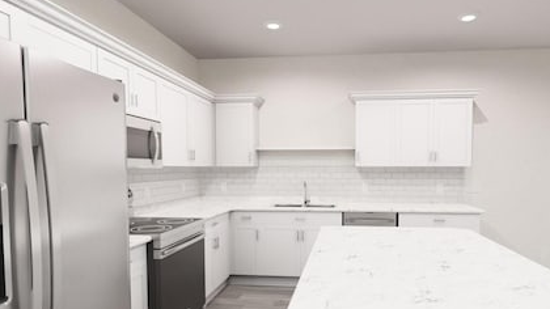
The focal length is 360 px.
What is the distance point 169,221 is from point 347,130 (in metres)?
2.57

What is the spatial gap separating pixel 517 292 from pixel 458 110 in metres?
3.39

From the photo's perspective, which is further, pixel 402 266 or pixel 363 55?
pixel 363 55

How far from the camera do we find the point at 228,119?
15.1 feet

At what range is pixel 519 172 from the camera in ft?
13.6

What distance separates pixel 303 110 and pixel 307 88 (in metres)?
0.29

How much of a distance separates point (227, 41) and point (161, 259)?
108 inches

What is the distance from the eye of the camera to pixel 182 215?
337 centimetres

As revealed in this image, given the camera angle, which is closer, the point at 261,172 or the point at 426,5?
the point at 426,5

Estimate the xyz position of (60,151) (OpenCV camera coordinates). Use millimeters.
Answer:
(-754, -5, 1366)

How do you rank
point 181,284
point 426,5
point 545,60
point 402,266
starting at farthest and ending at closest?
1. point 545,60
2. point 426,5
3. point 181,284
4. point 402,266

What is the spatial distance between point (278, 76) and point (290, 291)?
268 centimetres

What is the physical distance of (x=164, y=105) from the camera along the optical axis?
3427 mm

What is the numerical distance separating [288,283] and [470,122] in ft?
9.15

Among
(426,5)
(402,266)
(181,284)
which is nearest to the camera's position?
(402,266)

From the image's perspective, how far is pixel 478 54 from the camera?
4.29 m

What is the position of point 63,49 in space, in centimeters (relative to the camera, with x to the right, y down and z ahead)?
(-115, -57, 216)

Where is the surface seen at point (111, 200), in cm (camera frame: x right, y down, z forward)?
(-71, 21, 164)

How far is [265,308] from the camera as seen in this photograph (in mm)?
3384

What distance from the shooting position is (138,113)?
297cm

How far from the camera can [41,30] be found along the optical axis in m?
2.01

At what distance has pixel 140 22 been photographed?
12.1 ft

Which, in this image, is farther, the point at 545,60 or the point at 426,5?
the point at 545,60
